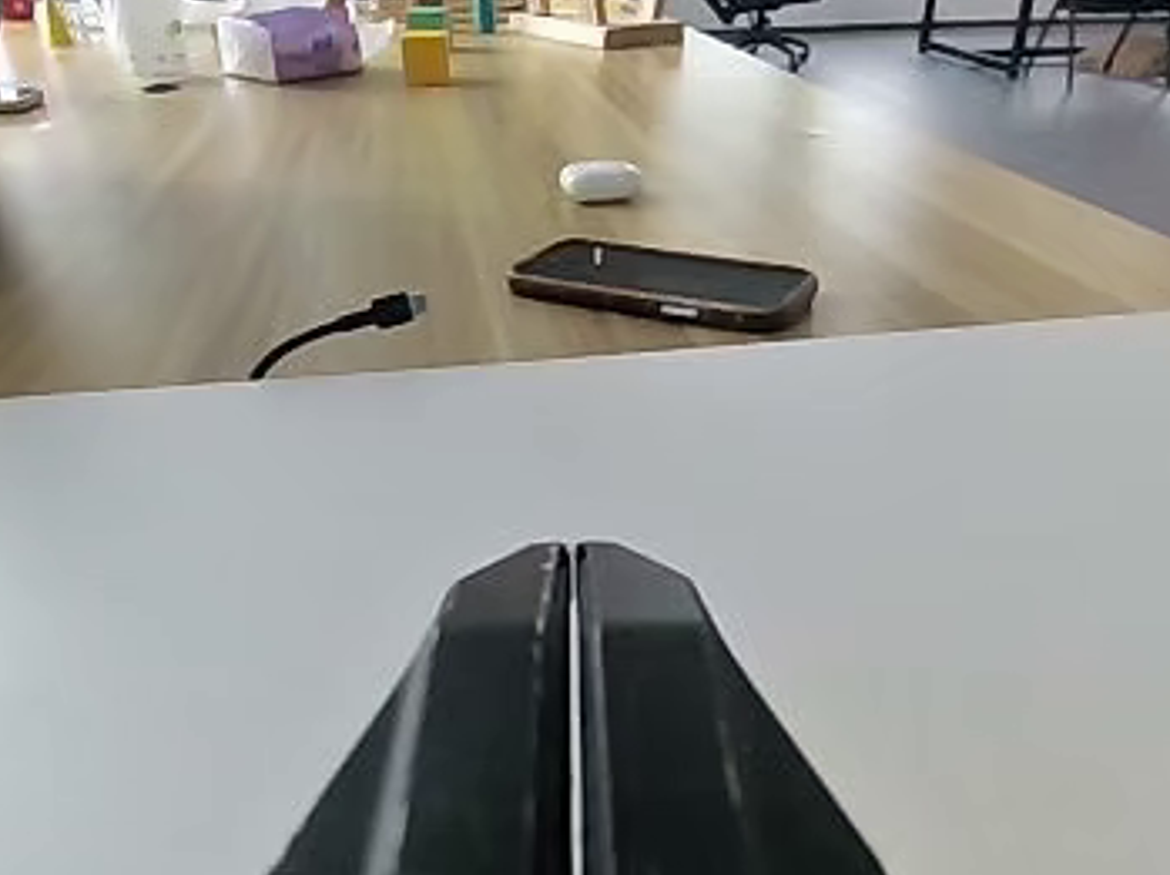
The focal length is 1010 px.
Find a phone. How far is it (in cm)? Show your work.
Pixel: (715, 289)
Edges: (519, 263), (808, 304)
Size in the image = √((808 − 519)² + (304 − 263)²) = 292 px
Actual size ≈ 15.5 cm
Depth = focal length × actual size ÷ size in the image = 1010 × 15.5 ÷ 292 = 53.6 cm
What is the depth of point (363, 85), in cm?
115.0
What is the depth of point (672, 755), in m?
0.067
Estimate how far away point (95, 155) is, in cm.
82.2
